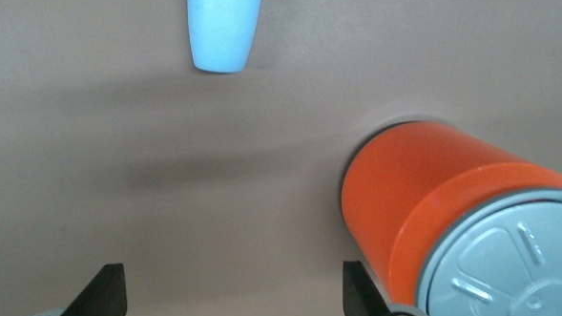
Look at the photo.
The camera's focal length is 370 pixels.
- how much do i slide the jaws over and up or down so they're lined up on the cup
Answer in a sentence.
- To point right at the cup, I need to shift 0.8 inches left and 6.0 inches up.
- How far to the left or right of where the gripper is pointing is the can? Answer in a sentence.
- To be in line with the can, the fingertips should slide 5.8 inches right.
- What's the approach-axis offset to the can from the fingertips? Answer in a sentence.
- The approach depth from the fingertips to the can is about 4.2 inches.
- Distance the end effector must still advance to draw level with the cup? Answer in a sentence.
- Measured along the approach axis, the fingertips are short of the cup by 8.3 inches.
